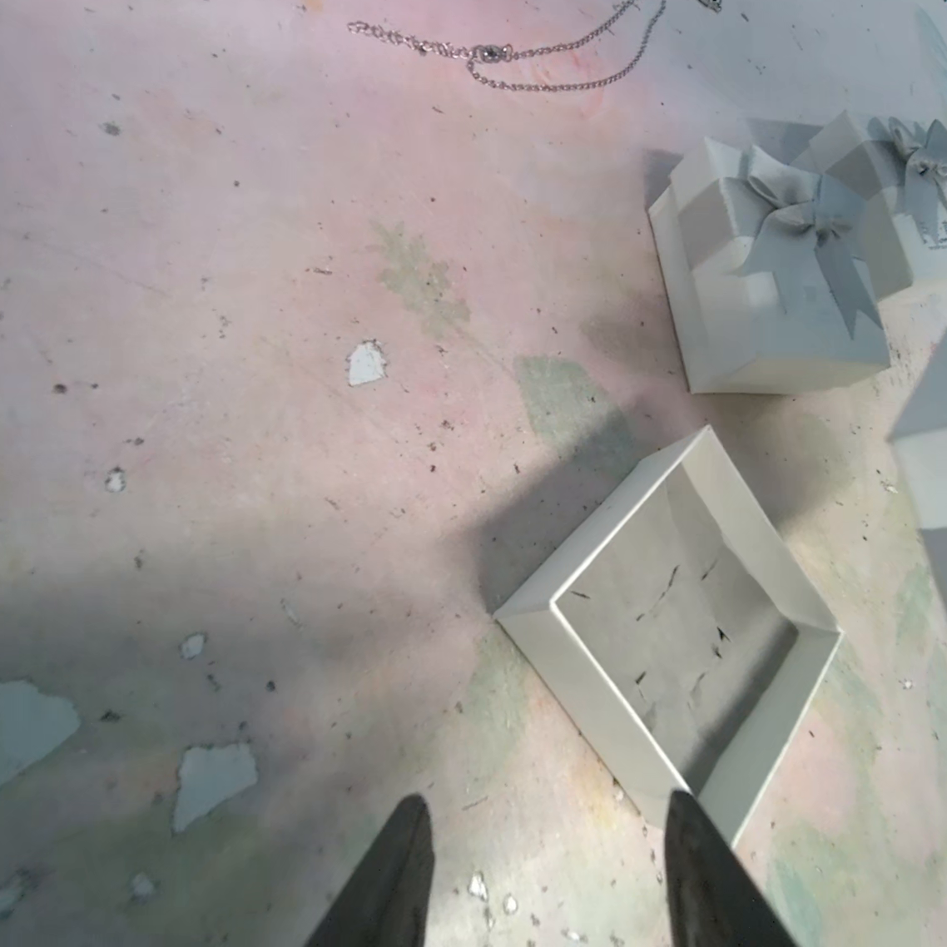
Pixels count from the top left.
The gap from the gripper tips to the grey bow at (799,248) is around 0.173 m.
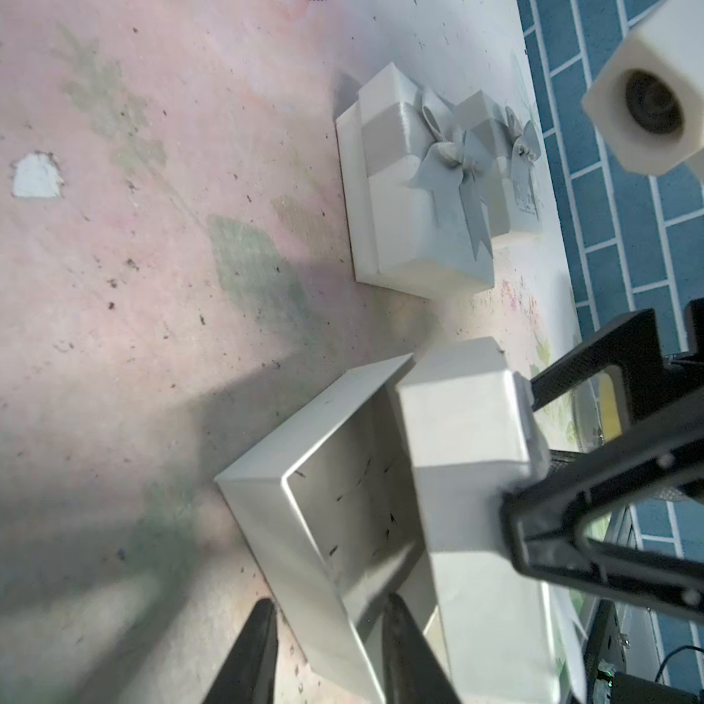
The gap from the gripper tips to the grey bow at (523,135) is around 0.261 m.
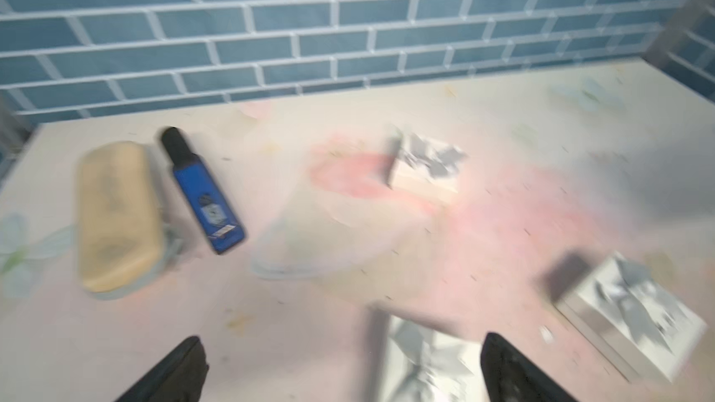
The gap from the gripper tips to the box at (633,320) is around 0.279 m.
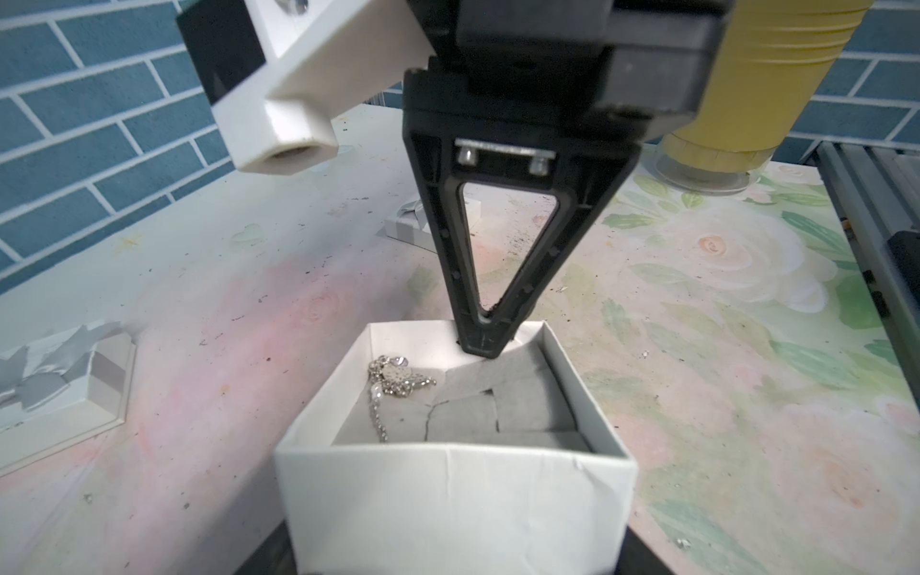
The gap from the gripper tips to the box at (480,513) is around 0.037 m.
